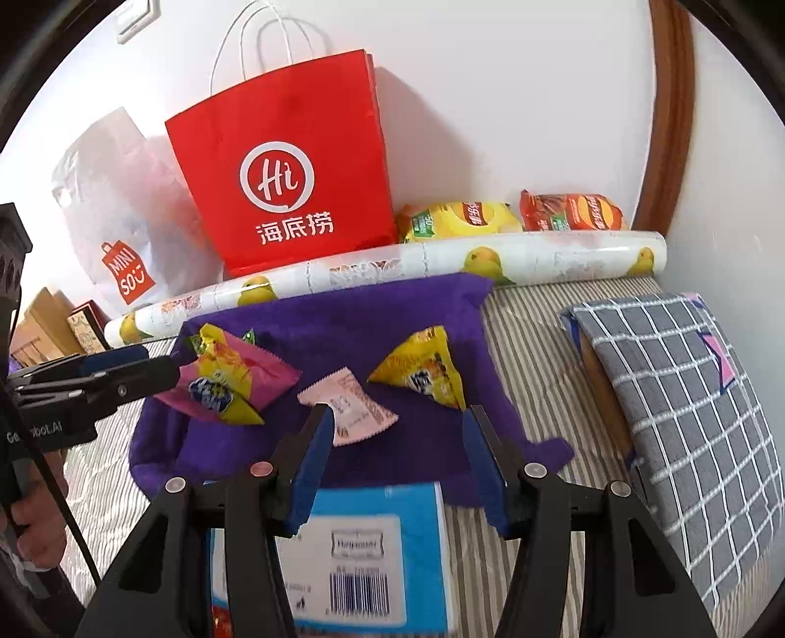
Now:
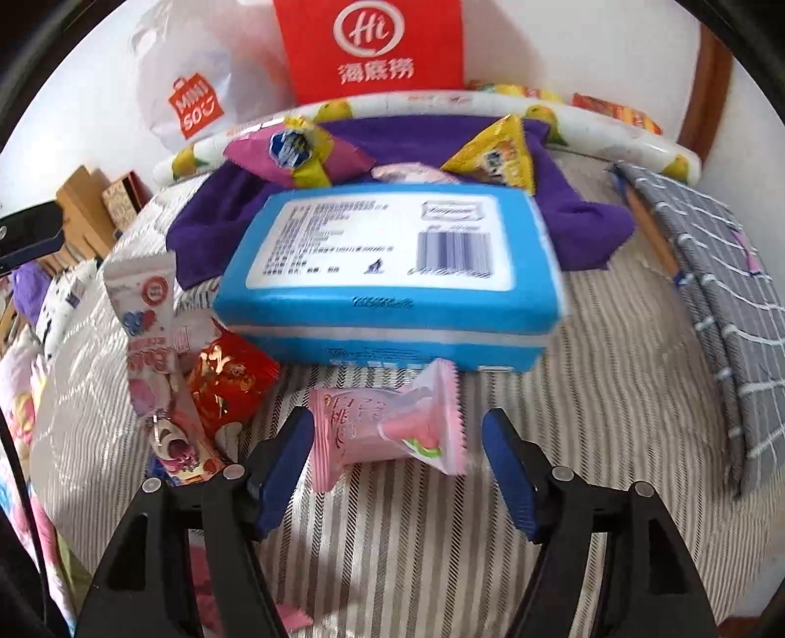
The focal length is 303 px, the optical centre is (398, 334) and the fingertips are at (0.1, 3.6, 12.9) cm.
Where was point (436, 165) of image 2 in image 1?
[363, 377]
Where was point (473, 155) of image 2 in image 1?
[399, 374]
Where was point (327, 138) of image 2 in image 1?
[245, 374]
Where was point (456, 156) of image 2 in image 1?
[381, 369]
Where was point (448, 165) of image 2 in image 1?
[375, 376]
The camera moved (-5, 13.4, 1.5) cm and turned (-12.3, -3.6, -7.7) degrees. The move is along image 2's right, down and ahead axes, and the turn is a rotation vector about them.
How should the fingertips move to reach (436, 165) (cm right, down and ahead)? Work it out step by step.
Match in image 1: (363, 377)
Lens distortion: too large to triangulate
Depth by eye ≈ 26.0 cm
Right of the camera ≈ 3.7 cm
Down from the camera ≈ -16.4 cm
From the fingertips = (right, down, depth) − fingertips = (3.7, -16.4, 26.0) − (0.1, 3.6, 12.9) = (3.6, -20.0, 13.1) cm
Between the fingers? no
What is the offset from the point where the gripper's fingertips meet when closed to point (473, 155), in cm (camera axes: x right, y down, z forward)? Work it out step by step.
Match in image 1: (399, 374)
Lens distortion: too large to triangulate
Depth by eye ≈ 22.1 cm
Right of the camera ≈ 6.4 cm
Down from the camera ≈ -15.3 cm
From the fingertips = (right, down, depth) − fingertips = (6.4, -15.3, 22.1) − (0.1, 3.6, 12.9) = (6.3, -18.9, 9.2) cm
Between the fingers? no
